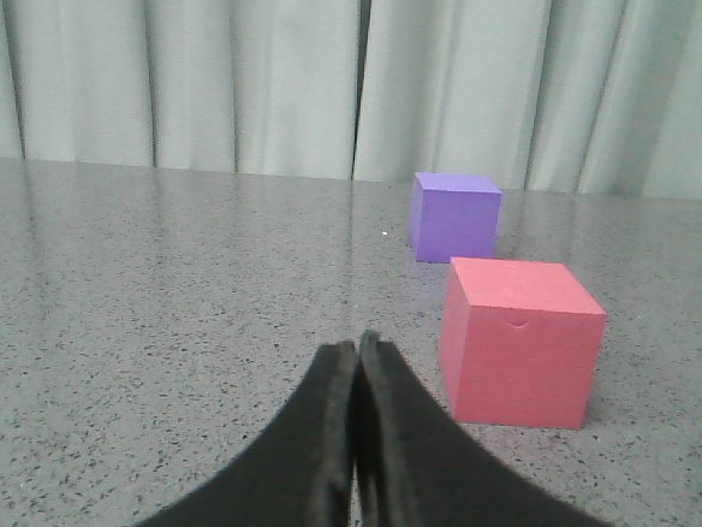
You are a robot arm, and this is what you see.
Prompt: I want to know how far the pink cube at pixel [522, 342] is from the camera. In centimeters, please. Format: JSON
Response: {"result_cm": 26.0}

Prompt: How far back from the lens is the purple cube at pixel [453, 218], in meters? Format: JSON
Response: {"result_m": 0.455}

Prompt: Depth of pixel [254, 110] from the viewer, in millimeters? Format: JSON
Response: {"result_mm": 696}

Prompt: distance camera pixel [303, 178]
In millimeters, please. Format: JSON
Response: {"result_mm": 712}

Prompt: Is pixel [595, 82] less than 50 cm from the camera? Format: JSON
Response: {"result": false}

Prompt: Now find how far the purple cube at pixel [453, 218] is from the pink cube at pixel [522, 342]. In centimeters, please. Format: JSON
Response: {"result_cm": 20.7}

